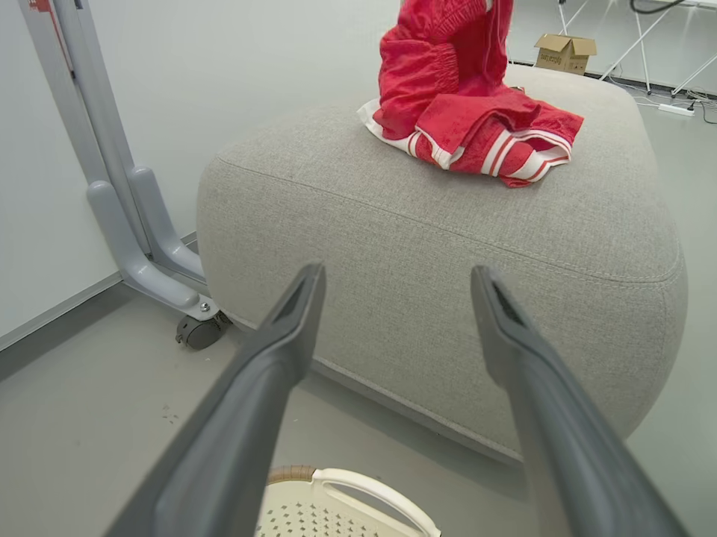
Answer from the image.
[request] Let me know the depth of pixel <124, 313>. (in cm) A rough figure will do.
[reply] 68 cm
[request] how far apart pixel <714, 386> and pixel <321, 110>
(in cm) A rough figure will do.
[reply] 79 cm
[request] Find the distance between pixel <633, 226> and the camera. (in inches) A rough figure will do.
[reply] 12 in
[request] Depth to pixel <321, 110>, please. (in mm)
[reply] 506 mm
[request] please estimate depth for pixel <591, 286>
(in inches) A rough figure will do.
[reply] 11 in
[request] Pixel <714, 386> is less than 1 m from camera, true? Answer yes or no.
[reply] yes
